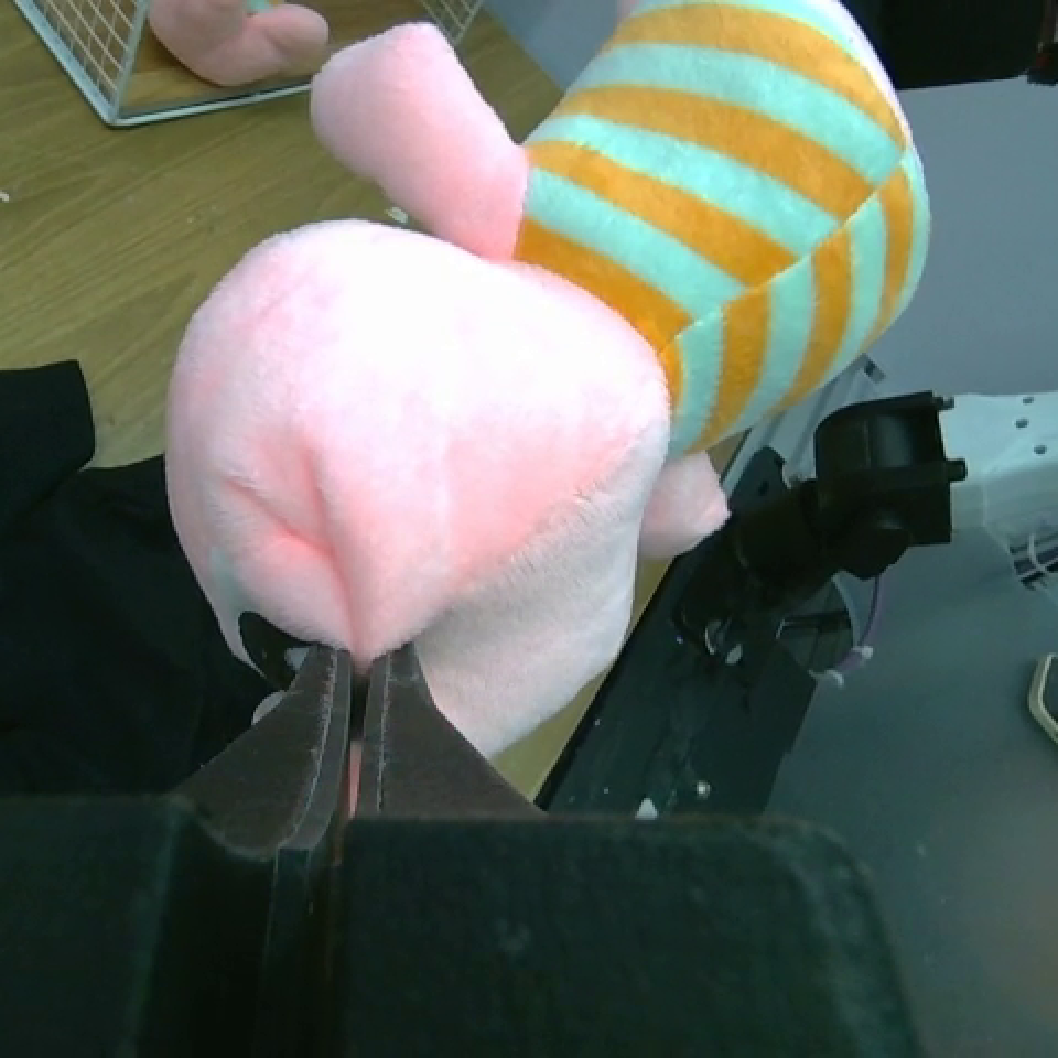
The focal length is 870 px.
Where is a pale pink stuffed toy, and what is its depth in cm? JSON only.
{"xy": [232, 42], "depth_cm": 47.8}
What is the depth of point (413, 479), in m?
0.13
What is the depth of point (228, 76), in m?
0.50
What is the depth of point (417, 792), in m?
0.08
